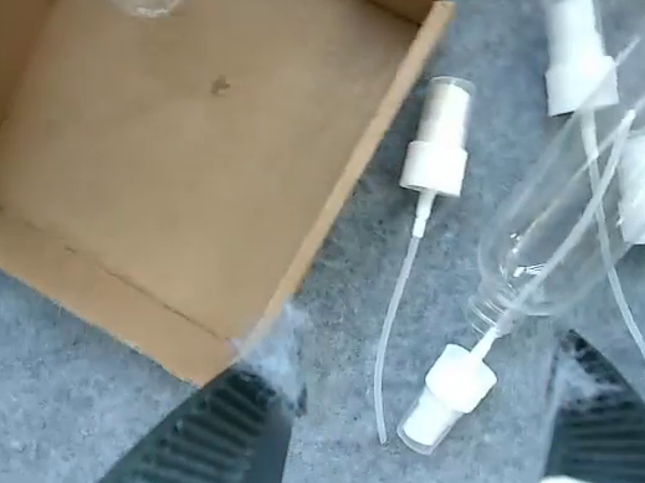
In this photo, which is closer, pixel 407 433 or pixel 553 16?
pixel 553 16

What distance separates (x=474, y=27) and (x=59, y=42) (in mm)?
166

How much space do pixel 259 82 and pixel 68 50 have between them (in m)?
0.081

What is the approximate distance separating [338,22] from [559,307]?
0.139 m

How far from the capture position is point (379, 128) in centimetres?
18.2

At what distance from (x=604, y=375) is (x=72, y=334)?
0.742 ft

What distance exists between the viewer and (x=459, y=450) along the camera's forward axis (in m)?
0.228

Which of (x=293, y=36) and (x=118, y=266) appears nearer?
(x=293, y=36)

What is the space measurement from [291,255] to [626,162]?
0.435ft

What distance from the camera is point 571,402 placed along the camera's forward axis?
0.096 meters

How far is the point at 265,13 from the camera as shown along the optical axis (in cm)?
22.1

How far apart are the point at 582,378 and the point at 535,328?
12.2 centimetres

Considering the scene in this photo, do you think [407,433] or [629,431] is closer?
[629,431]

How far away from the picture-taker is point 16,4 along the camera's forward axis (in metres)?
0.214

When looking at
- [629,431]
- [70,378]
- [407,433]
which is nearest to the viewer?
[629,431]

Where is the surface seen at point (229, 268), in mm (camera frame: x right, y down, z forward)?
(-39, 12, 236)

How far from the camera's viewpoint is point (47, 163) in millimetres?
245

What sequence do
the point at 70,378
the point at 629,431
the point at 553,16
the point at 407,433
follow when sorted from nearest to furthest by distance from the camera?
1. the point at 629,431
2. the point at 553,16
3. the point at 407,433
4. the point at 70,378

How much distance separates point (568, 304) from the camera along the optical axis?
8.43 inches

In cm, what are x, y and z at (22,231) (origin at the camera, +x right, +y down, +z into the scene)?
(-12.6, -0.4, 24.3)

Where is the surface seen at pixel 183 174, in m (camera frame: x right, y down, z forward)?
(-0.058, -0.028, 0.235)

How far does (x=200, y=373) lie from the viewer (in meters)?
0.202

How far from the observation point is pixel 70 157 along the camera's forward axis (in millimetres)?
244
